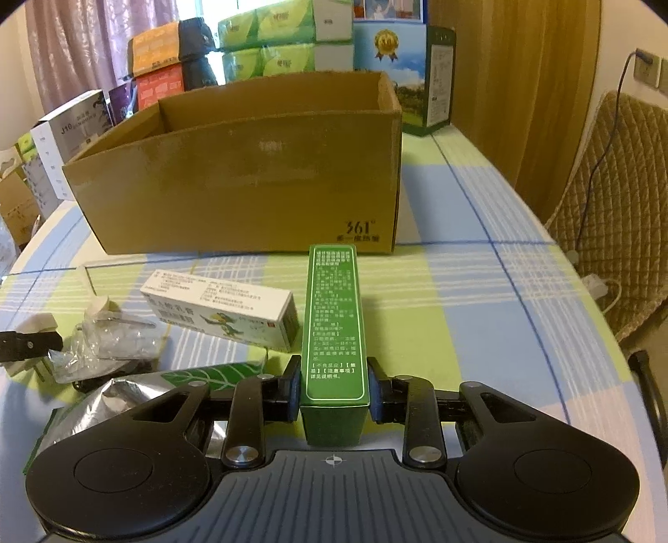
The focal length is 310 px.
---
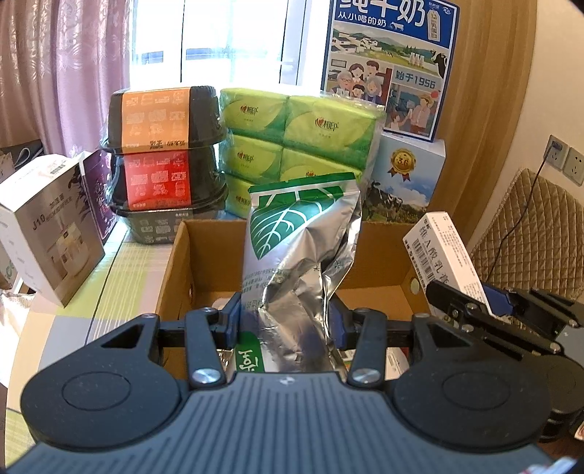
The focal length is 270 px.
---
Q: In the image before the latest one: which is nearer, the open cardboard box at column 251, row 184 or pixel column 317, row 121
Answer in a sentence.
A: Pixel column 317, row 121 is closer.
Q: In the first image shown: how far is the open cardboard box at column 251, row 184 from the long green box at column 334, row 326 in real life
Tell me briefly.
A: 154 mm
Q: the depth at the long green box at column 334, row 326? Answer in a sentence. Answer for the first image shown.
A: I'd estimate 131 mm.
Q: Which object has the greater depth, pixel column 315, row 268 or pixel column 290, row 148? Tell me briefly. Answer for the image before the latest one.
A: Probably pixel column 290, row 148.
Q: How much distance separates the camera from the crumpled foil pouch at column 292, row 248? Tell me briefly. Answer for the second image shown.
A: Depth: 123 mm.
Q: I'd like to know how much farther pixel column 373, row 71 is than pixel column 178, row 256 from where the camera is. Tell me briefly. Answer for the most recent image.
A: Looks like 119 mm.
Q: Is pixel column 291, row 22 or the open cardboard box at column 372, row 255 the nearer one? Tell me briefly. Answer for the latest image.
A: the open cardboard box at column 372, row 255
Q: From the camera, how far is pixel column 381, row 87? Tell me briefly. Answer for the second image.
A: 393 mm.
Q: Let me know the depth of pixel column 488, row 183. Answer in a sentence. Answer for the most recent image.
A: It's 727 mm away.
